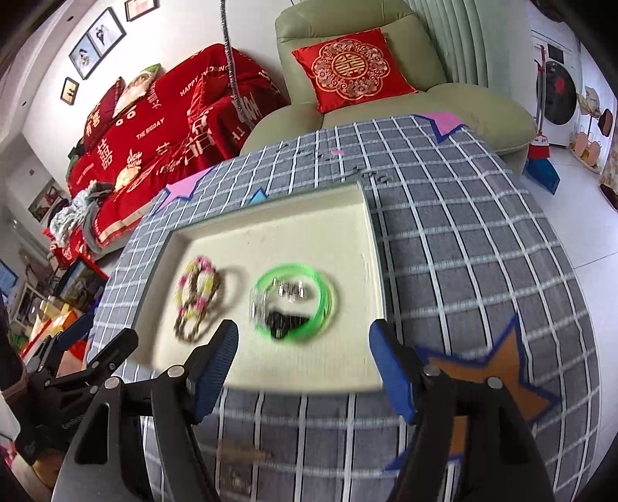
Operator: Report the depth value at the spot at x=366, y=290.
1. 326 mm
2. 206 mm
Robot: 2
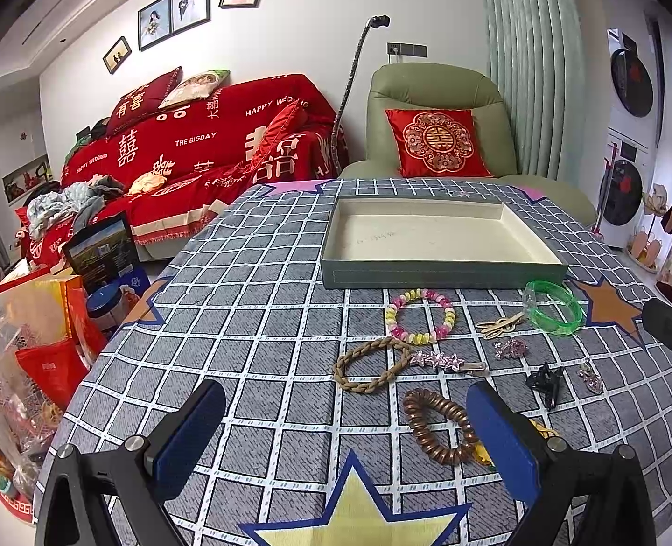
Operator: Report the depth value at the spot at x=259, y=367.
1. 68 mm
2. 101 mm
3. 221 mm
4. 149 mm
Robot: 3
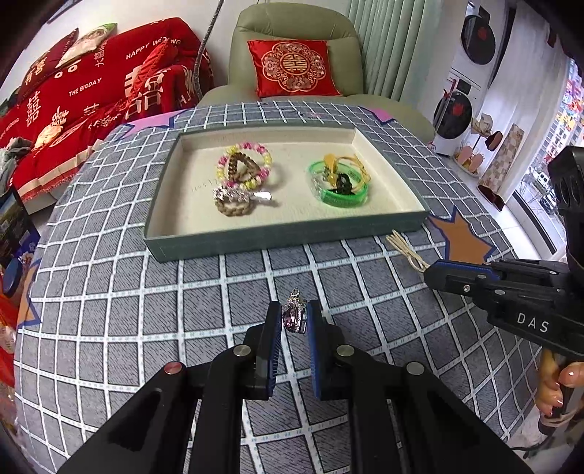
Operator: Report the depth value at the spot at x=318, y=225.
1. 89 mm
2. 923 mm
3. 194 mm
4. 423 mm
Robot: 3
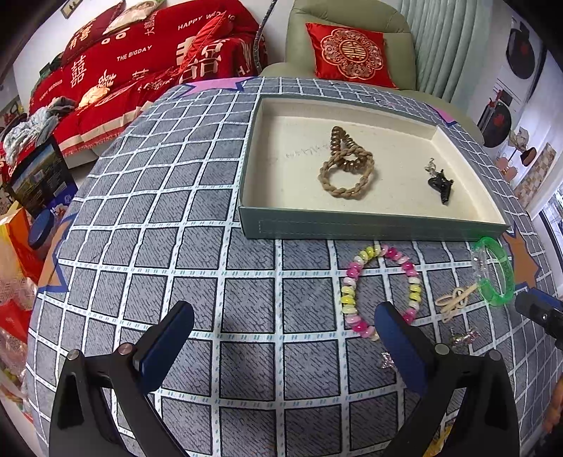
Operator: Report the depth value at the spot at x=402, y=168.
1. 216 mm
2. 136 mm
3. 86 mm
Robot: 1
